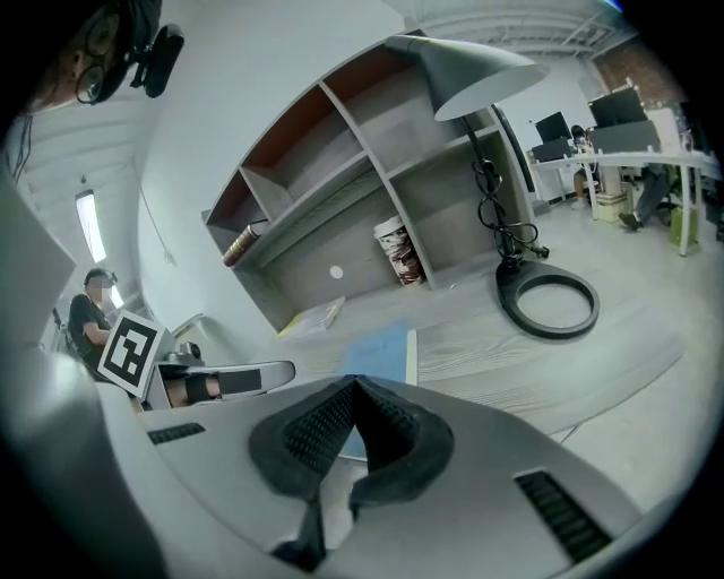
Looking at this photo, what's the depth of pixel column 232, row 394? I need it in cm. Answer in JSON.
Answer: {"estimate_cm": 11.8}
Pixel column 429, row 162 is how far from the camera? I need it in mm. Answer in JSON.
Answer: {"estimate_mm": 299}
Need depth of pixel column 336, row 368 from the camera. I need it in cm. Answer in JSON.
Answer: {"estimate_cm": 31.9}
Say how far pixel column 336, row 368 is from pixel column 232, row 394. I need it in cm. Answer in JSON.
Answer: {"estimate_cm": 22.0}
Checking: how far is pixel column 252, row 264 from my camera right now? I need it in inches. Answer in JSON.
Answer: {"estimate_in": 25.2}
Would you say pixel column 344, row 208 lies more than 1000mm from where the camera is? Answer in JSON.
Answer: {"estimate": false}
